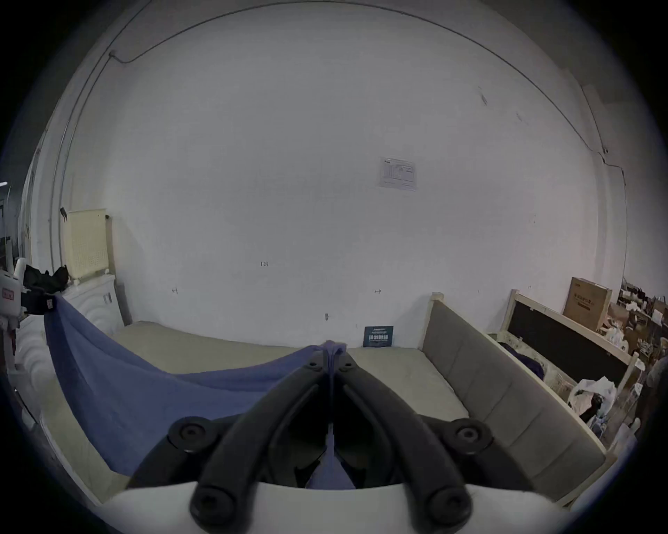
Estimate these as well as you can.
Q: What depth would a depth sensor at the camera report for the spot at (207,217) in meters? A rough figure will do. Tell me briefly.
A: Somewhere near 0.91 m.
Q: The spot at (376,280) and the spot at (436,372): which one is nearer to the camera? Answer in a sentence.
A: Pretty sure it's the spot at (436,372).
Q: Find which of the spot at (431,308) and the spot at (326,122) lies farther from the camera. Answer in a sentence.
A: That would be the spot at (431,308).
